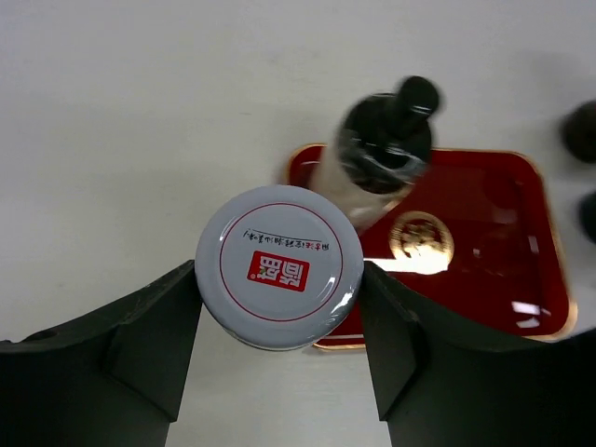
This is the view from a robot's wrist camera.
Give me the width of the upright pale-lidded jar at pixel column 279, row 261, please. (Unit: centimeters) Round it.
6 cm.
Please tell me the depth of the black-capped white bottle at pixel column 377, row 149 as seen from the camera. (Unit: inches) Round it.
8 in.
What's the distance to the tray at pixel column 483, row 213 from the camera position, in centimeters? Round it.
33 cm.
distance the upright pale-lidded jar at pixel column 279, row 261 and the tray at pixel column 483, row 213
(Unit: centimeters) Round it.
27 cm.
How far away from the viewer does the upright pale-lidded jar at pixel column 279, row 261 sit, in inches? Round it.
5 in.
